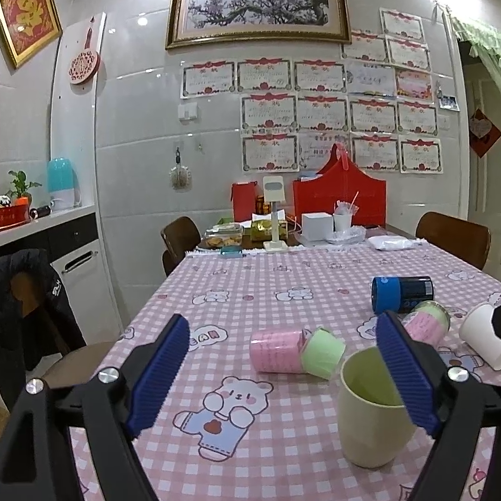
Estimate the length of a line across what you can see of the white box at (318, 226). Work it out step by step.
Physical size ≈ 11.6 cm
Edge pixels: (302, 226), (333, 226)
Size in the image = 333 - 302 = 31 px
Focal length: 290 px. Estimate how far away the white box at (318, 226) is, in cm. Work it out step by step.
Depth = focal length × physical size / size in the image = 290 × 11.6 / 31 = 108.5 cm
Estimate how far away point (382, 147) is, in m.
1.38
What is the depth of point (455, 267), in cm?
68.6
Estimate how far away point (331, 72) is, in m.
1.27
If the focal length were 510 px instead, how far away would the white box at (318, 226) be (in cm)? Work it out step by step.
Depth = focal length × physical size / size in the image = 510 × 11.6 / 31 = 190.8 cm
